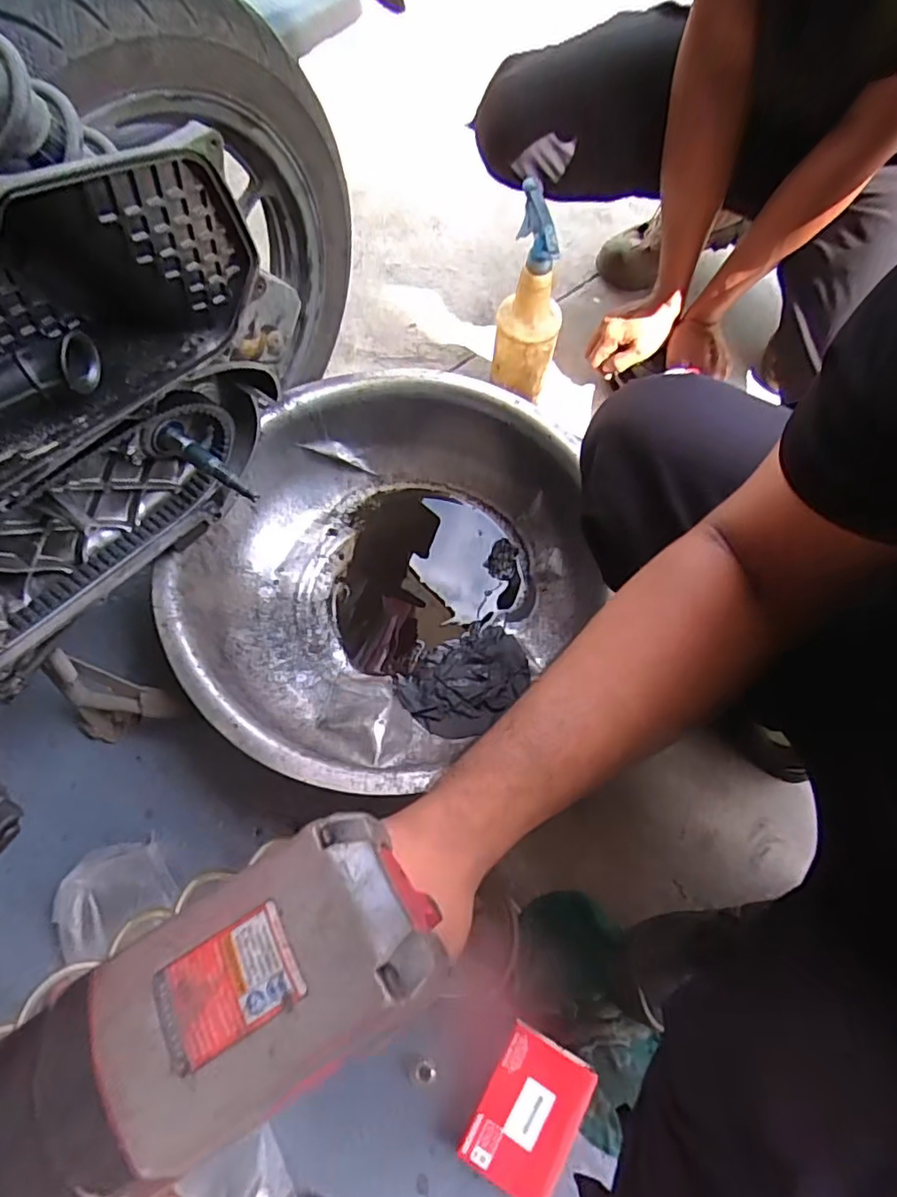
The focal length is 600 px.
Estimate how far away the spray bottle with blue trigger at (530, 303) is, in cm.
76.6
